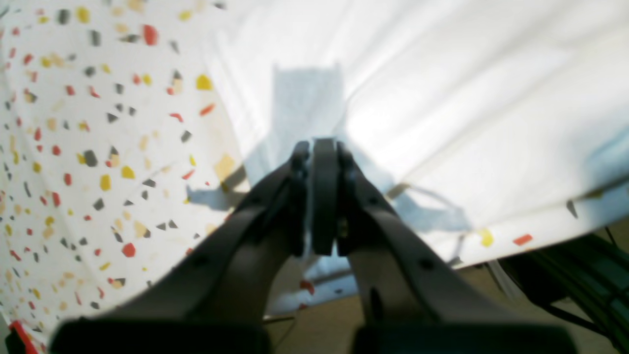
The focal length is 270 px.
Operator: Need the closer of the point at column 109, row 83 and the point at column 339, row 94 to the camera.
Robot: point at column 339, row 94
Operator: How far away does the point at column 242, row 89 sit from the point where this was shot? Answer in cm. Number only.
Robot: 18.2
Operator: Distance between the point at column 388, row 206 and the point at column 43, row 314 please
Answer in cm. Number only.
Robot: 38.5
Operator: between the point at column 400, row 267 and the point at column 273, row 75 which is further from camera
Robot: point at column 273, row 75
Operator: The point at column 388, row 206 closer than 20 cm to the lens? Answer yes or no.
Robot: Yes
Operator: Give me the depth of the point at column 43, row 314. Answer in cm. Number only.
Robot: 27.2
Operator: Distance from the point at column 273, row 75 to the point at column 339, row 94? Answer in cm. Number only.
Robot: 4.6
